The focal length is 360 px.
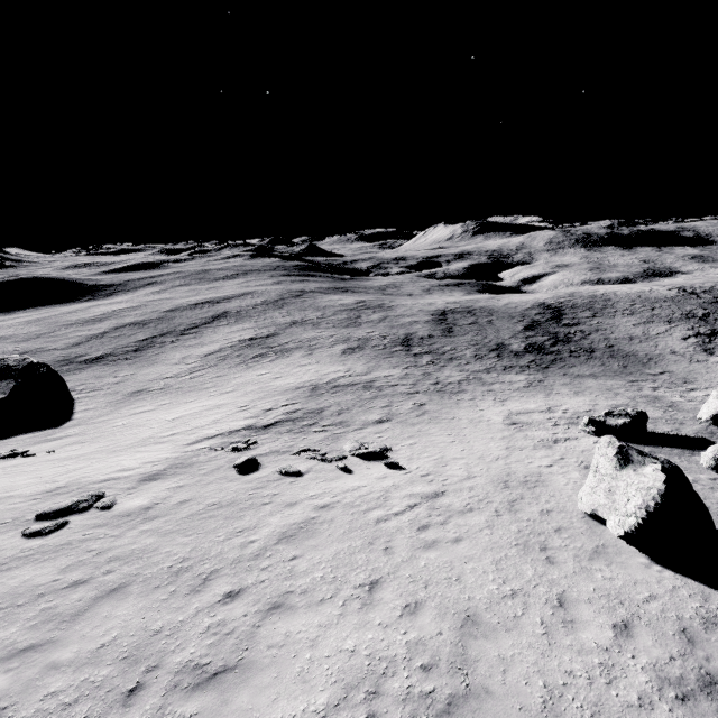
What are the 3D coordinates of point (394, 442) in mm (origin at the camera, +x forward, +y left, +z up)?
(19125, -1883, -4453)

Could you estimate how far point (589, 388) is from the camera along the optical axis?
32250 mm

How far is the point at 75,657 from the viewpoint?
6.90 m

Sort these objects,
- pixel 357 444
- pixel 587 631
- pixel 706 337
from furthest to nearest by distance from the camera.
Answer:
pixel 706 337
pixel 357 444
pixel 587 631

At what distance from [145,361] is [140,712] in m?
52.5

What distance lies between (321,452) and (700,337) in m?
53.9

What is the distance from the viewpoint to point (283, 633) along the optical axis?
23.9 feet

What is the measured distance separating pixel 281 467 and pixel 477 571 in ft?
31.0

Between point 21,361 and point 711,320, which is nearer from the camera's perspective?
point 21,361

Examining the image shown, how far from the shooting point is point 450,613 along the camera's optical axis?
24.9 ft

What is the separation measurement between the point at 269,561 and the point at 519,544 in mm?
6715

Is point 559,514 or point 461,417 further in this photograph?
point 461,417

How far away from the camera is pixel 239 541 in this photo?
412 inches

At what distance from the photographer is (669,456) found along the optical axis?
53.9ft

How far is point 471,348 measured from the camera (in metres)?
44.7

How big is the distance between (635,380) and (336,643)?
130ft

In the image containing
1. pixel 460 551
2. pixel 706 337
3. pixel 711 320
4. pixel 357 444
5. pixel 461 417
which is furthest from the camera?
pixel 711 320

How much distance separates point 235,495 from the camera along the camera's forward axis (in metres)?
13.5

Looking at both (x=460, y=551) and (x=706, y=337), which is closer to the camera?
(x=460, y=551)

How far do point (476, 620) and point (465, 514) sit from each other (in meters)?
4.03

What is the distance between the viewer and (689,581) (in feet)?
27.1

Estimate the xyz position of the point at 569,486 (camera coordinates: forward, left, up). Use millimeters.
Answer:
(13086, -7668, -4641)

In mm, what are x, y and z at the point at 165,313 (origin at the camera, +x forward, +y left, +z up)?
(78438, 42283, 9927)
